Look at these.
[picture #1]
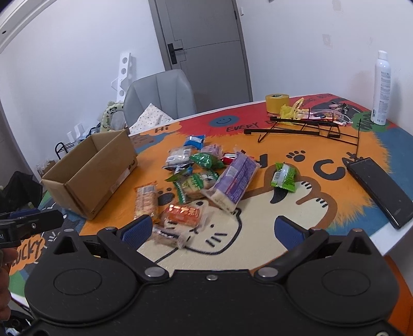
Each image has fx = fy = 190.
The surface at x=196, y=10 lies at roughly 1488 mm from the camera.
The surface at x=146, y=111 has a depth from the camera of 1153 mm.
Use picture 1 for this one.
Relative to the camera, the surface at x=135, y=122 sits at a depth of 1163 mm.
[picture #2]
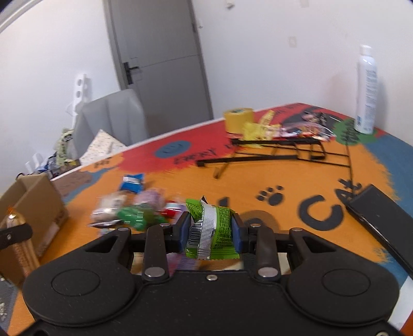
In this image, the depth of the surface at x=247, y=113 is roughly 470 mm.
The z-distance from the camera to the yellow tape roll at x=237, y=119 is 474 mm.
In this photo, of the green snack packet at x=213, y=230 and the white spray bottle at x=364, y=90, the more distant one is the white spray bottle.
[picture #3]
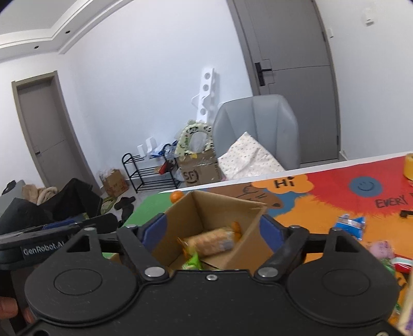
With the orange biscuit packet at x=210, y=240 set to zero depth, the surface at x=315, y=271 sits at -270 mm.
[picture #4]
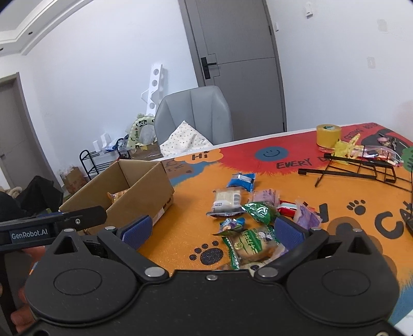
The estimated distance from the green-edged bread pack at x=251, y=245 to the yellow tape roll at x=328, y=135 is 402 mm.
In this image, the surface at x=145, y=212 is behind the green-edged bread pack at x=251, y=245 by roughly 75 mm.
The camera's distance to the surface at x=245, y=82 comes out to 1858 mm.
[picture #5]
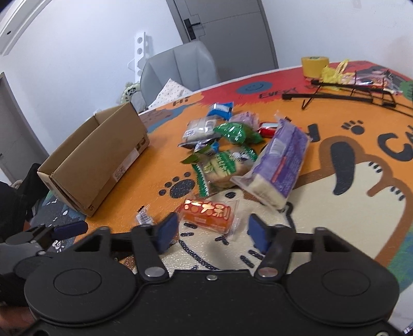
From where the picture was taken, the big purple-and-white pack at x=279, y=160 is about 188 mm away.
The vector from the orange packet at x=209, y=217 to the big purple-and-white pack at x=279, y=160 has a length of 90 mm.
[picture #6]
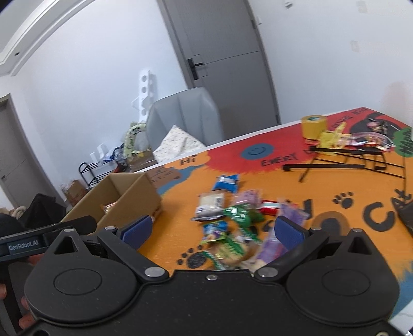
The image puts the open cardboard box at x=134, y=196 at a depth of 356 mm.
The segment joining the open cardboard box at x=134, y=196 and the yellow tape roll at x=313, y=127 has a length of 483 mm.
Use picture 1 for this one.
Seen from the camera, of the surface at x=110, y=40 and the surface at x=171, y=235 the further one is the surface at x=110, y=40.
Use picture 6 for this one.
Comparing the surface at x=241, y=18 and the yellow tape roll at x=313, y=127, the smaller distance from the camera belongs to the yellow tape roll at x=313, y=127.
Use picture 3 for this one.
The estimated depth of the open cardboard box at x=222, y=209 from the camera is 339 mm.
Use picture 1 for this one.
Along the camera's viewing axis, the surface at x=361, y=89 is 564 mm out.
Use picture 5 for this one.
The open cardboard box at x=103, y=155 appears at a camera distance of 284 mm.
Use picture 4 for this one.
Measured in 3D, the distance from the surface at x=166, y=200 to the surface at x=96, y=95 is 2163 mm.
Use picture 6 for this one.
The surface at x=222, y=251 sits 273 mm from the camera.
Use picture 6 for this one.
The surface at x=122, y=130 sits 2054 mm from the camera.
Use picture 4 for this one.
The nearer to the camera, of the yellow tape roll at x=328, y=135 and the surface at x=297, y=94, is the yellow tape roll at x=328, y=135.
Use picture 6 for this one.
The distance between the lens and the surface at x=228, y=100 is 1974 mm.
